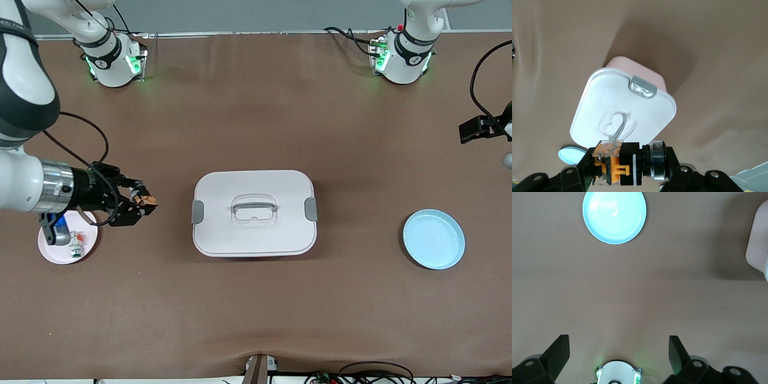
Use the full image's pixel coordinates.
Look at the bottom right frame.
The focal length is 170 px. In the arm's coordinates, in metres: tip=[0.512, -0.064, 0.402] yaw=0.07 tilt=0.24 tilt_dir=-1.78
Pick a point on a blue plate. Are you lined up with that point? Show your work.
Blue plate: pixel (614, 209)
Where the gripper would land: (634, 260)
Offset right in the image: about -0.056 m
Offset up in the image: about 0.153 m
Image right, in the arm's axes = (cos(yaw), sin(yaw)) = (cos(0.07), sin(0.07)) = (0.998, 0.070)
Image up, in the arm's axes = (-sin(yaw), cos(yaw)) = (-0.070, 0.998)
Move = offset right * image right + offset up * image up = -0.056 * (0.998, 0.070) + 0.153 * (-0.070, 0.998) = (-0.067, 0.149) m
Target = tip + move = (0.512, -0.064) + (-0.067, 0.149) = (0.445, 0.085) m
Length of the move = sqrt((-0.067)^2 + 0.149^2) = 0.163 m
Lined up (within 0.02 m)? 0.163 >= 0.02, so no
